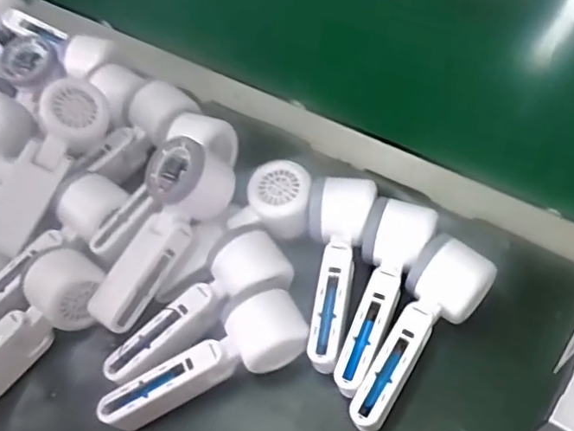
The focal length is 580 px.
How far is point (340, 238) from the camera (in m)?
0.456
